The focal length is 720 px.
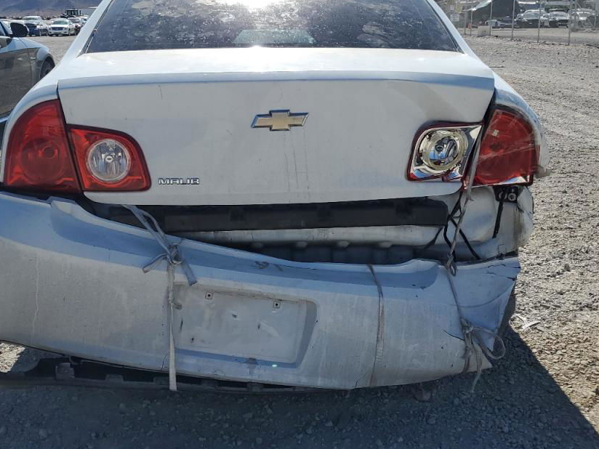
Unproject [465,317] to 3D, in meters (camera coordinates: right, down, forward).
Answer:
(0.52, 0.29, 2.30)

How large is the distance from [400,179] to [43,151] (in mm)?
1123

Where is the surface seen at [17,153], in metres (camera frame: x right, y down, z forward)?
(-0.89, -0.22, 2.25)

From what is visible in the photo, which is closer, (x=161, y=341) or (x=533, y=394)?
(x=161, y=341)

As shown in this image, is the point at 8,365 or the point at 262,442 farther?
the point at 8,365

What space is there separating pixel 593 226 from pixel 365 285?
286cm

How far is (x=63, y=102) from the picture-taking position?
2155mm

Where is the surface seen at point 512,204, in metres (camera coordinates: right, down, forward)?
(0.74, -0.07, 2.52)

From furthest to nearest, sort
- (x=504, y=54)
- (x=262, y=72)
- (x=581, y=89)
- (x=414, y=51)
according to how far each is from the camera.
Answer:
1. (x=504, y=54)
2. (x=581, y=89)
3. (x=414, y=51)
4. (x=262, y=72)

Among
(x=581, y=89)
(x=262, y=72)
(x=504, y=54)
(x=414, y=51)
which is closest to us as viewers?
(x=262, y=72)

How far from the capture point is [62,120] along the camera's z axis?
218 cm

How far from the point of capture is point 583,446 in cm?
247

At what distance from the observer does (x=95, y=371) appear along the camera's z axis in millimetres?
2296

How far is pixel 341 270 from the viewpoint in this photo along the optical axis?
88.8 inches

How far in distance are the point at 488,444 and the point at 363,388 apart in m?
0.47

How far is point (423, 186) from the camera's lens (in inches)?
90.4

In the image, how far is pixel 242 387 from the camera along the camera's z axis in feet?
7.59

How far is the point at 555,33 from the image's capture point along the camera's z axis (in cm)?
3078

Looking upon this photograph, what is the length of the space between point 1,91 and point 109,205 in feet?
16.9

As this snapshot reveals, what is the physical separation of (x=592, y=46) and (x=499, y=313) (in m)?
22.4

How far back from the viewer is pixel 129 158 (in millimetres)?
2171

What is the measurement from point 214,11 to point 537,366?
1.97 metres
